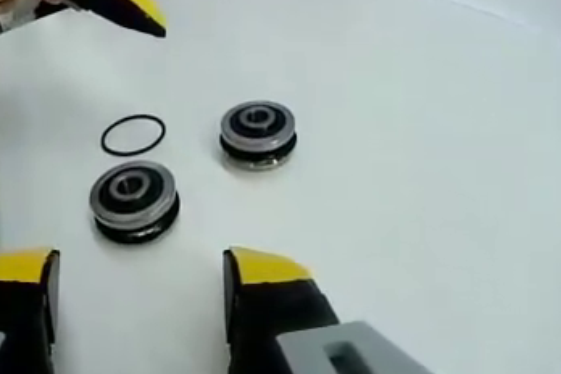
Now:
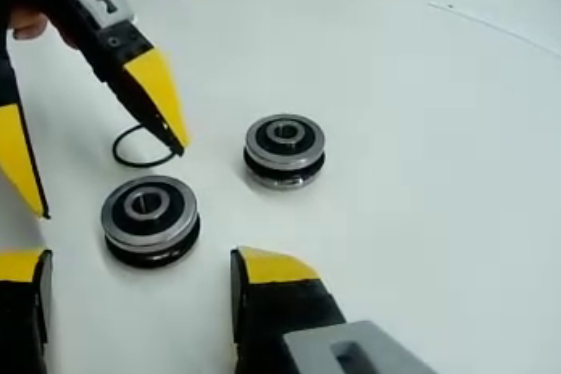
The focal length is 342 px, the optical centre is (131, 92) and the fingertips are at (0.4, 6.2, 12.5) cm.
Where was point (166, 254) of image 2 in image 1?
[149, 230]
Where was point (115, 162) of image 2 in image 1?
[103, 151]
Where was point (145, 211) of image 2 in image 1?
[129, 192]
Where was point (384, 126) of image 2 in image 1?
[356, 109]
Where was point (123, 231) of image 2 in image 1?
[109, 210]
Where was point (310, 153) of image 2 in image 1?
[281, 135]
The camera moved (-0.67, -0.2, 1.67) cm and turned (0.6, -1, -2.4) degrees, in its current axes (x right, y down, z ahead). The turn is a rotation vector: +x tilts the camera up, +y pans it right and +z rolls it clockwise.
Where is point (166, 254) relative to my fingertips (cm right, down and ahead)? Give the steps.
In image 1: (149, 230)
Lens distortion: too large to triangulate
Estimated depth ≈ 12.7 cm
Right of the camera ≈ 1.4 cm
Down from the camera ≈ 6.6 cm
From the fingertips = (right, down, depth) − fingertips = (1.4, 6.6, 12.7) − (0.4, 6.2, 12.5) = (1.0, 0.4, 0.2) cm
Between the fingers? yes
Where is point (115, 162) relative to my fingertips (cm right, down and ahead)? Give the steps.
In image 1: (103, 151)
Lens distortion: too large to triangulate
Estimated depth ≈ 20.3 cm
Right of the camera = (x − centre x) × depth ÷ focal length = (115 − 131) × 20.3 ÷ 342 = -0.9 cm
Down from the camera = (y − centre y) × depth ÷ focal length = (162 − 92) × 20.3 ÷ 342 = 4.2 cm
From the fingertips = (right, down, depth) − fingertips = (-0.9, 4.2, 20.3) − (0.4, 6.2, 12.5) = (-1.3, -2.0, 7.8) cm
Between the fingers? no
